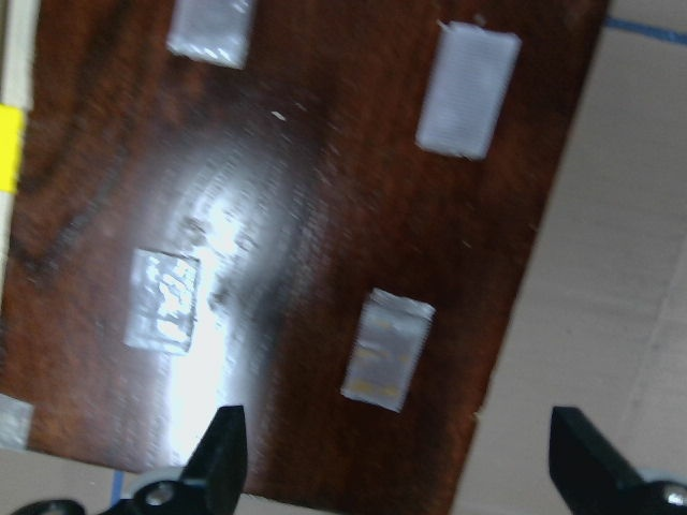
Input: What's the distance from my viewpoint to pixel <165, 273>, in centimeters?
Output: Looks like 25 cm.
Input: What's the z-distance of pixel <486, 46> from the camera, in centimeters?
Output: Somewhere near 23 cm.
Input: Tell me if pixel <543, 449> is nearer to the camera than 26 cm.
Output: No.
